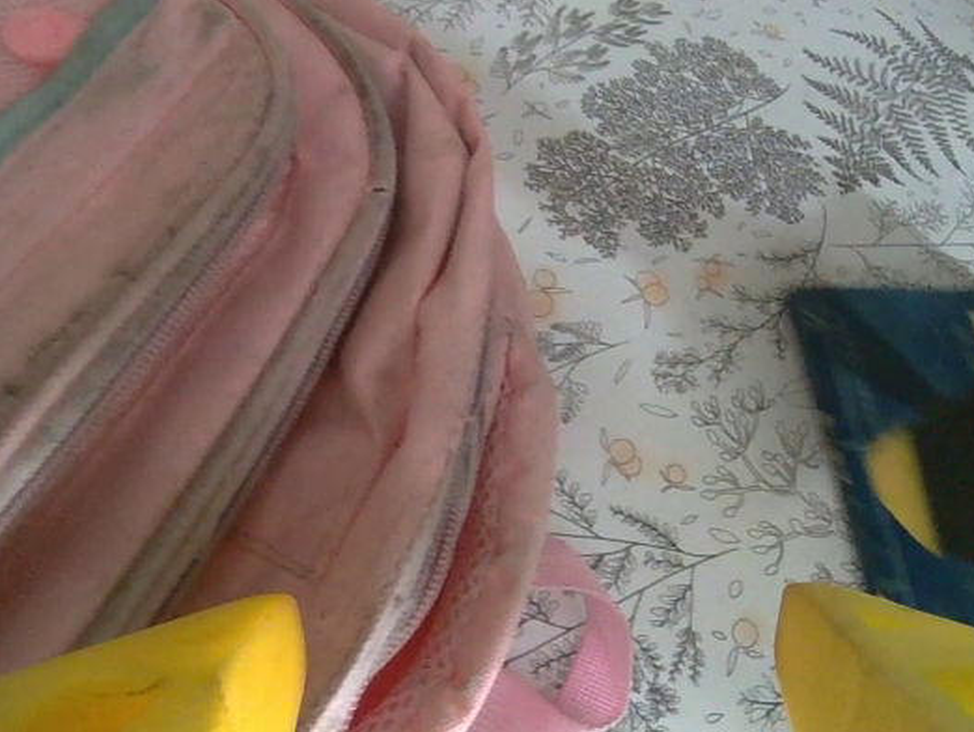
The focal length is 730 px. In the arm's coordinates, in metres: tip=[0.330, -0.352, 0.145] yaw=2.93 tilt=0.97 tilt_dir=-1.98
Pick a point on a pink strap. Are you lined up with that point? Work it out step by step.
Pink strap: pixel (517, 723)
Going straight down, the gripper lands at: (457, 667)
Gap right in the picture ≈ 0.027 m
Gap up in the picture ≈ -0.008 m
Picture right, in the arm's axes = (cos(yaw), sin(yaw)) = (cos(2.93), sin(2.93)) = (-0.978, 0.210)
Picture up, in the arm's axes = (-sin(yaw), cos(yaw)) = (-0.210, -0.978)
Move = gap right × picture right + gap up × picture up = 0.027 × (-0.978, 0.210) + (-0.008) × (-0.210, -0.978) = (-0.025, 0.013) m
New position = tip + move = (0.330, -0.352) + (-0.025, 0.013) = (0.305, -0.339) m
Distance to move = √((-0.025)² + 0.013²) = 0.028 m
Lined up (within 0.02 m)? 0.028 ≥ 0.02, so no
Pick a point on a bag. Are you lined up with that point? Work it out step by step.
Bag: pixel (232, 366)
Going straight down, the gripper lands at: (457, 667)
Gap right in the picture ≈ -0.050 m
Gap up in the picture ≈ 0.054 m
Picture right, in the arm's axes = (cos(yaw), sin(yaw)) = (cos(2.93), sin(2.93)) = (-0.978, 0.210)
Picture up, in the arm's axes = (-sin(yaw), cos(yaw)) = (-0.210, -0.978)
Move = gap right × picture right + gap up × picture up = -0.050 × (-0.978, 0.210) + 0.054 × (-0.210, -0.978) = (0.038, -0.063) m
New position = tip + move = (0.330, -0.352) + (0.038, -0.063) = (0.368, -0.415) m
Distance to move = √(0.038² + (-0.063)²) = 0.074 m
Lined up (within 0.02 m)? 0.074 ≥ 0.02, so no
